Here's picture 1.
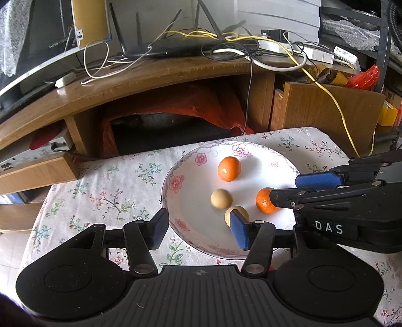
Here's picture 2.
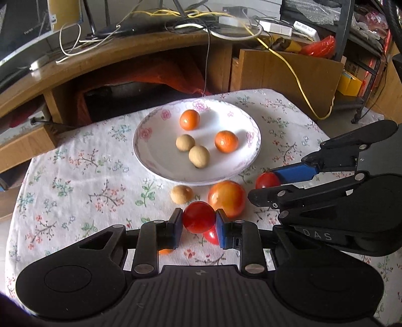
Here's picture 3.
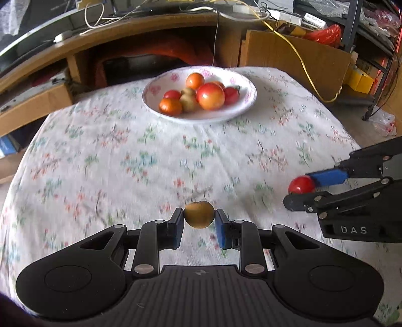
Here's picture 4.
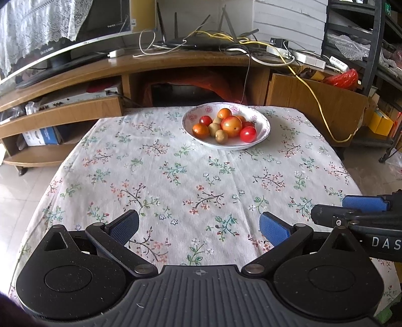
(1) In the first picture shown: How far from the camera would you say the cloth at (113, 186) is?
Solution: 11.1 inches
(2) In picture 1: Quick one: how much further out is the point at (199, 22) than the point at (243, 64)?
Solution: 5.3 inches
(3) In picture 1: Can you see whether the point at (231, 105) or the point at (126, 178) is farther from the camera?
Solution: The point at (231, 105)
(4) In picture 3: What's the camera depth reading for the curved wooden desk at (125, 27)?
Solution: 10.7 inches
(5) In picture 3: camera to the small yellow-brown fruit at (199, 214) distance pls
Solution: 5.5 inches
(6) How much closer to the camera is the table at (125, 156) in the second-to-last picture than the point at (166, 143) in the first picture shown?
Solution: 6.4 inches
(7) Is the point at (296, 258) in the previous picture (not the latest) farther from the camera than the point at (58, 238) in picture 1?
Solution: No
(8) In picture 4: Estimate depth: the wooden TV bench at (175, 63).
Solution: 16.3 inches
